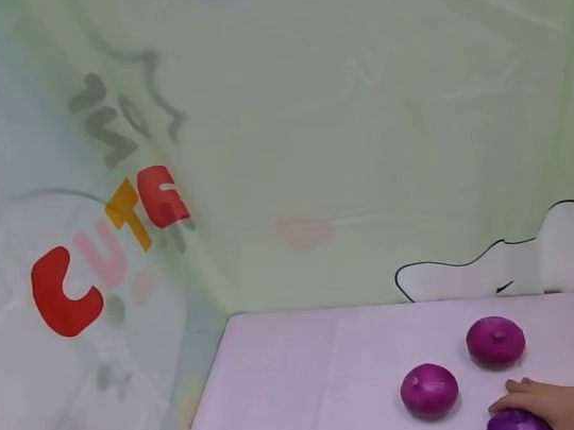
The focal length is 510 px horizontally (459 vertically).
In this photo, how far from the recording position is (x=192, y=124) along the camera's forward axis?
1.979ft

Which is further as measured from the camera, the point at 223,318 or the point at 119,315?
the point at 223,318

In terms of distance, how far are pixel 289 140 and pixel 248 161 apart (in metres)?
0.067

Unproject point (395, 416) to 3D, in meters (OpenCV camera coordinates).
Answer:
(0.143, 0.294, 0.635)

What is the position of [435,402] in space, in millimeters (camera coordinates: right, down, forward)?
(185, 256, 596)

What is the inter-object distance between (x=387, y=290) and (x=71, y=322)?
0.468m

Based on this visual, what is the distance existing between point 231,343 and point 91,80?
48.2cm

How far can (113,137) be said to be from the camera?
2.140ft

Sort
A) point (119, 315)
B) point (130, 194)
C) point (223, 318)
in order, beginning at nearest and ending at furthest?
1. point (119, 315)
2. point (130, 194)
3. point (223, 318)

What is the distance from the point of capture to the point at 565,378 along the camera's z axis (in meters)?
0.629

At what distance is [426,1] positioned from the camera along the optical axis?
1.528 feet

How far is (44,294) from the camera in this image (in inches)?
20.61

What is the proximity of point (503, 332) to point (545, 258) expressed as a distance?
0.170 metres

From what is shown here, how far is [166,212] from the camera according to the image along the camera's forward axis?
0.732m

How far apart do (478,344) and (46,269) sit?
1.747 ft

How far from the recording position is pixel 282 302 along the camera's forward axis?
34.49 inches

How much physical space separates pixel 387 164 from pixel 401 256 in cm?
19.2

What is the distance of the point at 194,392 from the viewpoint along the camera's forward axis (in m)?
0.751

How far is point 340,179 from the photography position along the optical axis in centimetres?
64.4

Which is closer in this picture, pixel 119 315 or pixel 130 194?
pixel 119 315

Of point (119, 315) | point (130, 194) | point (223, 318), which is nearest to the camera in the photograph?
point (119, 315)

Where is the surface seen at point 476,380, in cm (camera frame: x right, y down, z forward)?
(25.5, 24.5, 64.8)
